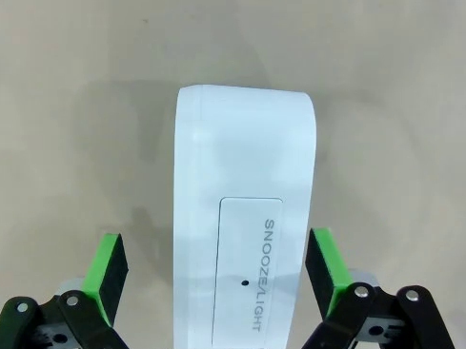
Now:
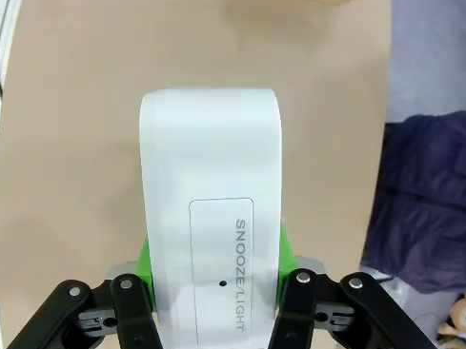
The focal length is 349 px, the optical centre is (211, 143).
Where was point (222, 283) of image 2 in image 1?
moved
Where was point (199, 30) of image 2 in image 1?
out of view
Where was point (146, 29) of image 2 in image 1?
out of view
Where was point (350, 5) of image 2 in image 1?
out of view
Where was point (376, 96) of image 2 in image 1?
out of view
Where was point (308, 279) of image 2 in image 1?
on the gripper
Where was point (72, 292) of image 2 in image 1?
on the gripper
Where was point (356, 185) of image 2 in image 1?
out of view
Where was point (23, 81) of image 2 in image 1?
out of view
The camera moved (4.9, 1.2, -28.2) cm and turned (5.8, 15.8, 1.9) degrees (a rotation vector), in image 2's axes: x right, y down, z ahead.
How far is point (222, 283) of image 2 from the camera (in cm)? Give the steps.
Same point in image 1: it moved, so can't triangulate
Depth ≈ 10.9 cm
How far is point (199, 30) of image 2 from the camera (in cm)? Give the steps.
Same point in image 1: out of view, so can't triangulate
Depth ≈ 47.0 cm
